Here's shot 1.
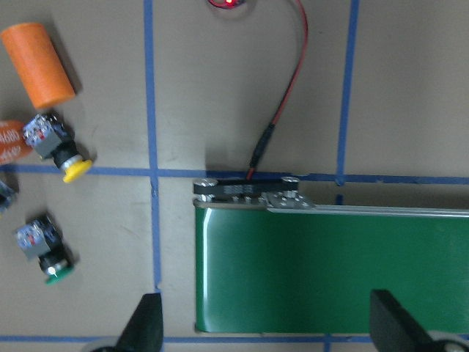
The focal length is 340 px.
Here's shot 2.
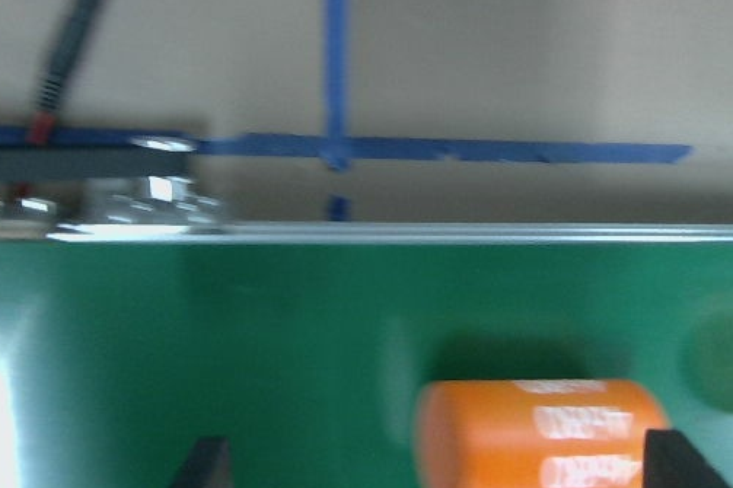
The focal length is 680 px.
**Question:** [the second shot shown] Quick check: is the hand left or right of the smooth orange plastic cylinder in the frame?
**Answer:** left

